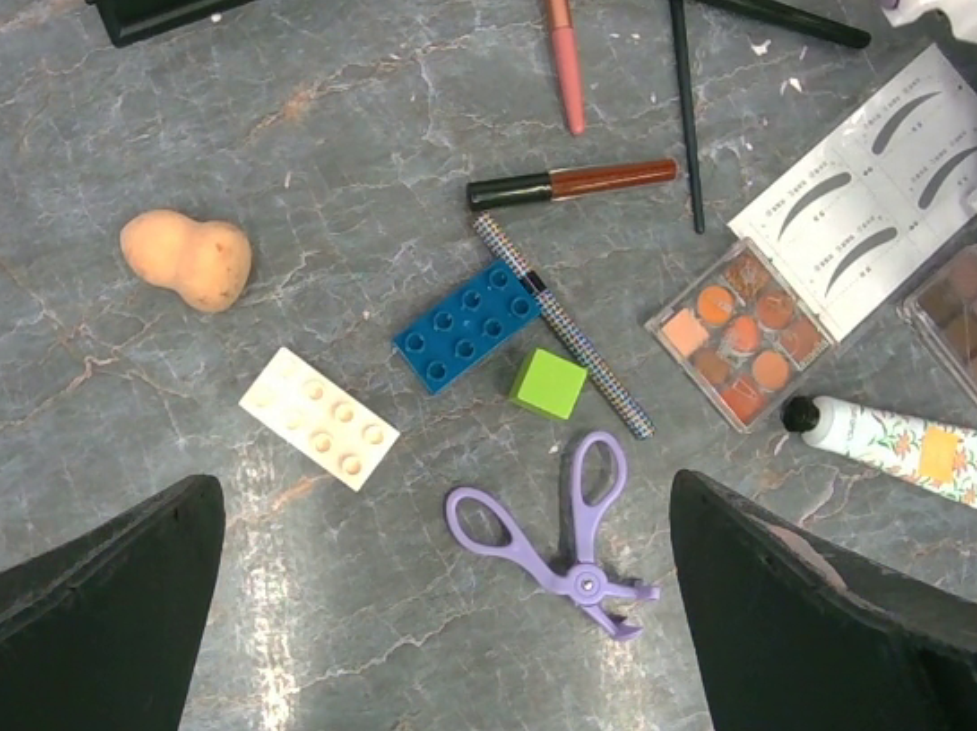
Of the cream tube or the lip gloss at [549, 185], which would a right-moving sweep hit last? the cream tube
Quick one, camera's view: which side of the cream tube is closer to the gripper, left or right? left
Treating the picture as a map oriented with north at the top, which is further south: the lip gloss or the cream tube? the cream tube
